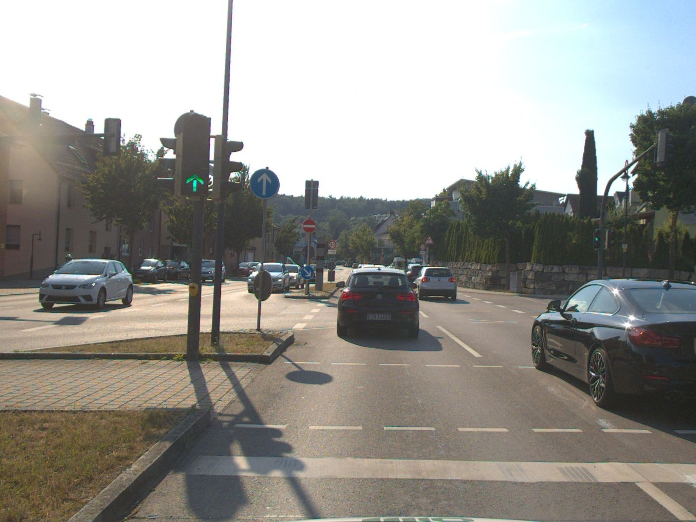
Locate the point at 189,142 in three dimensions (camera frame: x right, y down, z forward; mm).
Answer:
(-2300, -1635, 10316)

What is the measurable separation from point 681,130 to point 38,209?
36.9 meters

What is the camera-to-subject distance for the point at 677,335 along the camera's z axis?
6.53m

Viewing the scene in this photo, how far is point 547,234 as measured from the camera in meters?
40.5

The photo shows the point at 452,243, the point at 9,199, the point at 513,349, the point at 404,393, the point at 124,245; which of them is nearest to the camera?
the point at 404,393

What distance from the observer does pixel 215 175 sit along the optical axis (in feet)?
35.0

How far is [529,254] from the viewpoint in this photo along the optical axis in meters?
45.5

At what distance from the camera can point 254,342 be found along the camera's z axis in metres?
12.1

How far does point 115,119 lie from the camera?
2754 centimetres

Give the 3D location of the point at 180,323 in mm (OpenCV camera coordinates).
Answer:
(-4025, 1444, 17134)

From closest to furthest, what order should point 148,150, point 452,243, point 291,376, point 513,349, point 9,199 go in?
point 291,376, point 513,349, point 9,199, point 148,150, point 452,243

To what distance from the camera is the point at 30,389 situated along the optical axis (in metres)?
8.13

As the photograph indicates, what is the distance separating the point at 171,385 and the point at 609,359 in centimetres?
508

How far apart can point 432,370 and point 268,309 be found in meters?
13.2

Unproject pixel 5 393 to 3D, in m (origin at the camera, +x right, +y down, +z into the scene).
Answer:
(-3.73, 1.38, 7.83)

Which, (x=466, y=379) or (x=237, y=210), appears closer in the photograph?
(x=466, y=379)

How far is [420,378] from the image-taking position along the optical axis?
9453mm

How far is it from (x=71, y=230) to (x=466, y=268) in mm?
27985

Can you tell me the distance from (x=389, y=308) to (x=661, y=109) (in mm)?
28075

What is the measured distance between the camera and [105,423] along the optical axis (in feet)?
19.7

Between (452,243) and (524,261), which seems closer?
(524,261)

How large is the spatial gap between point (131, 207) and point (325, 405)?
38576 millimetres

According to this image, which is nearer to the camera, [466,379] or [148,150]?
[466,379]
